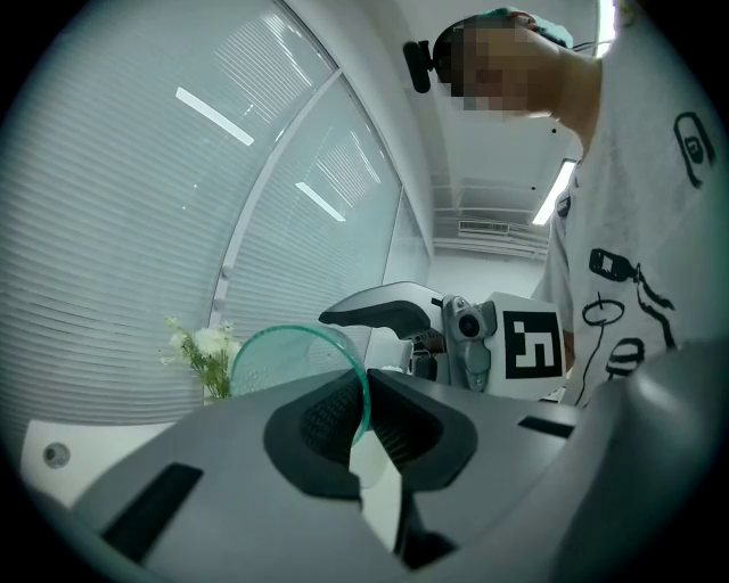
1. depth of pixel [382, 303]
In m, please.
0.148
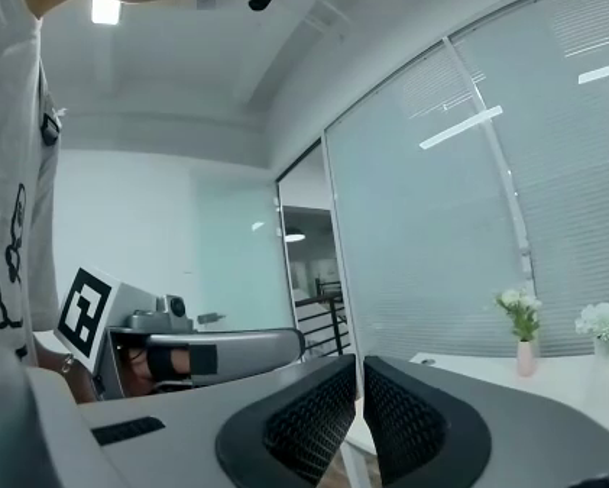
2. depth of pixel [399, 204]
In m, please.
1.119
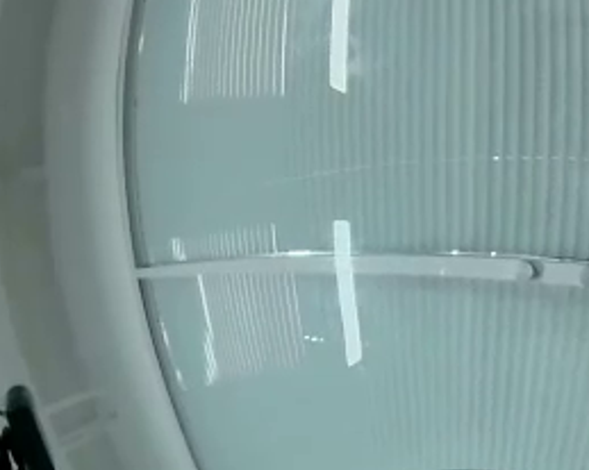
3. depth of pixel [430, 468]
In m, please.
0.570
